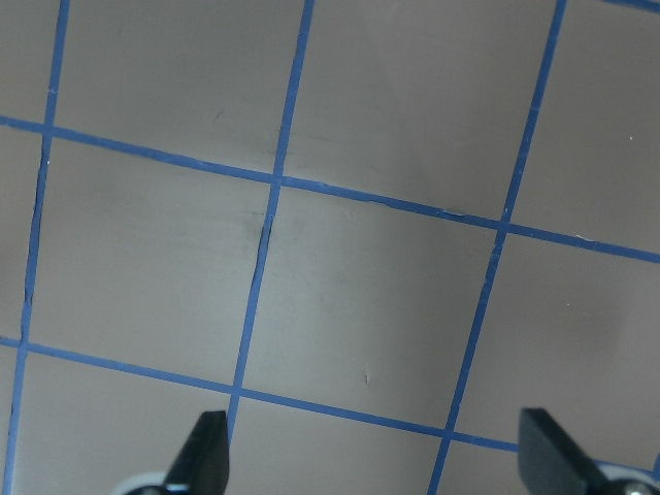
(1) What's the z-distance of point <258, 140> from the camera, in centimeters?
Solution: About 49.1cm.
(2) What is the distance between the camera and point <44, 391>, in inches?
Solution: The camera is 21.1in from point <44, 391>.
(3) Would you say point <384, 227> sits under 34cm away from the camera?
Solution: no
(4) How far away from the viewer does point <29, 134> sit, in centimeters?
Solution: I'd estimate 49.4cm.
